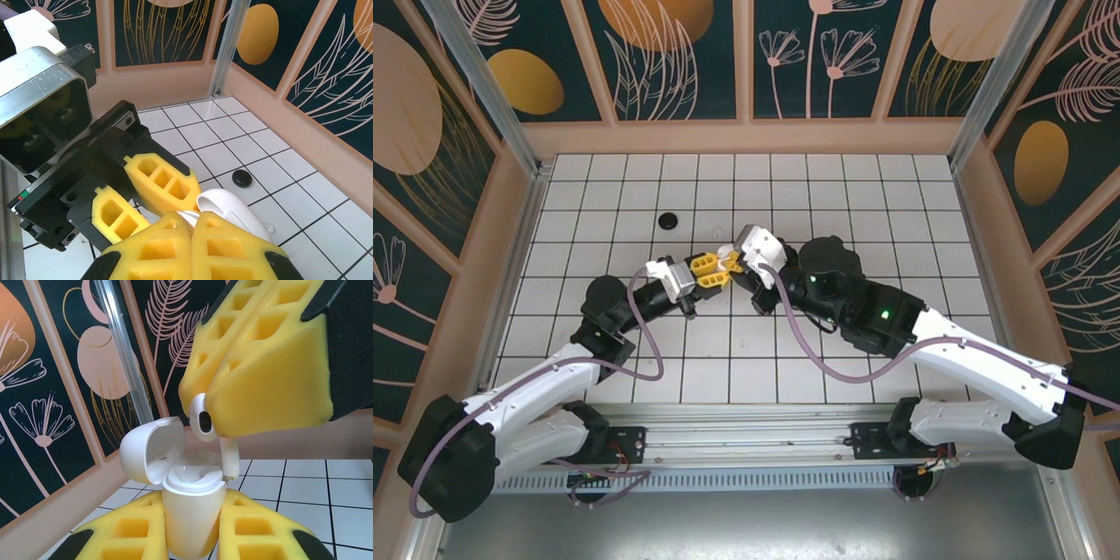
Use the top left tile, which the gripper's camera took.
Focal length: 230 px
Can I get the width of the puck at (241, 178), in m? 0.049
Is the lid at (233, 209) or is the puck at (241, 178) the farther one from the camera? puck
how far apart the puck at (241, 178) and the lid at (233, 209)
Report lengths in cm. 47.1
